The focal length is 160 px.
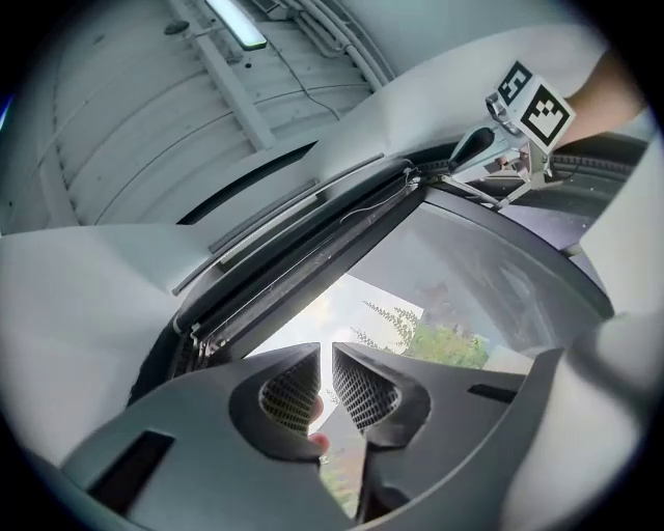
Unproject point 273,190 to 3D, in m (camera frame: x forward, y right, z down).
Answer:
(0.818, -0.321, -0.437)

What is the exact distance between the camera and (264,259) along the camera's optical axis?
0.26m

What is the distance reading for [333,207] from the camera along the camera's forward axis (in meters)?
0.30

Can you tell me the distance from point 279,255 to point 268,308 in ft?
0.31

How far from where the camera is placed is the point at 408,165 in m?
0.37

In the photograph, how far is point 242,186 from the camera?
2.788 feet

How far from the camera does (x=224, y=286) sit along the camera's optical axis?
0.778ft

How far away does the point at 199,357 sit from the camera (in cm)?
19.2

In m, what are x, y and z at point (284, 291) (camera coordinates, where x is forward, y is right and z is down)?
(0.265, -0.078, 0.044)

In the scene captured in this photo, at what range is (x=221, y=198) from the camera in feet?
2.64

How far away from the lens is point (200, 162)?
78.3 centimetres

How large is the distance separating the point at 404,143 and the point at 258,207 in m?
0.75

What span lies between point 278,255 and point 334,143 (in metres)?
0.62

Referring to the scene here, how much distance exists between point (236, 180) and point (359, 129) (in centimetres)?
77.1

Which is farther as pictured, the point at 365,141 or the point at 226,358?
the point at 365,141

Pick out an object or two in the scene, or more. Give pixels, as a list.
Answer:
- window screen (488, 264)

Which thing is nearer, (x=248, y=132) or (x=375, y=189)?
(x=375, y=189)

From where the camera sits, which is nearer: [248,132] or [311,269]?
[311,269]
